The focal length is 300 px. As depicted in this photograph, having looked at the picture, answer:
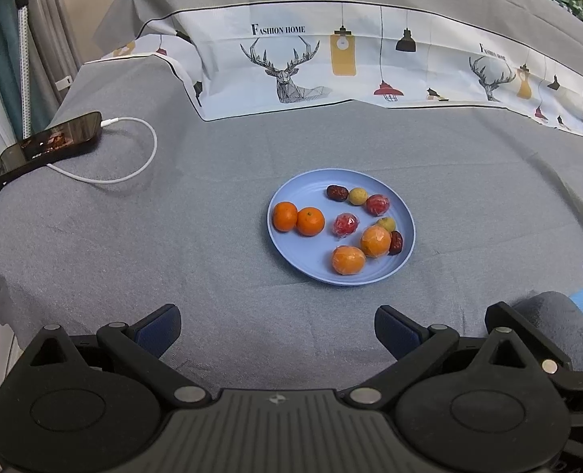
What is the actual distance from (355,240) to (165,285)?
24.1 centimetres

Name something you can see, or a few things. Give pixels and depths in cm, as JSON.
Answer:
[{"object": "blue plate", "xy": [289, 244], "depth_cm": 37.9}, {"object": "small yellow fruit", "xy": [356, 196], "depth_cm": 41.6}, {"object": "phone", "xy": [48, 143], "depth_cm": 25.0}, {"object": "deer-print sheet", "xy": [329, 68], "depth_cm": 64.0}, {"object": "grey cloth", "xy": [216, 247], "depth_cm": 36.7}, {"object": "wrapped red fruit", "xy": [345, 223], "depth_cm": 37.6}]

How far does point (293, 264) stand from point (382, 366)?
154mm

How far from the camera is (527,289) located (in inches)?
13.22

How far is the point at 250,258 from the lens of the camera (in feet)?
1.202

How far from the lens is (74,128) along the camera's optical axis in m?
0.269

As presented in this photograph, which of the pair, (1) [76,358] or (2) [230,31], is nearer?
(1) [76,358]

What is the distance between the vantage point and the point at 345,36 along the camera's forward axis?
0.591m

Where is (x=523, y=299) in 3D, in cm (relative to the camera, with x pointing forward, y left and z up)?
(32.6, -33.5, -9.1)

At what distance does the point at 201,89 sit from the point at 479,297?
64.4 cm

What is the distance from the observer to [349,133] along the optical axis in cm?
54.1

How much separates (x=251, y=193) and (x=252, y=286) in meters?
0.154

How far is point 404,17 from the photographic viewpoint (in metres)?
0.544

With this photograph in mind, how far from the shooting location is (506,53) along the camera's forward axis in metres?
0.578

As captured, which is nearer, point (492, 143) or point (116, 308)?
point (116, 308)

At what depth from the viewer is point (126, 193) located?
0.970 feet

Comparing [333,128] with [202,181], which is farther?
[333,128]

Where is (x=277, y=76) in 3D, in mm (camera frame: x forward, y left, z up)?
(626, 29, 374)
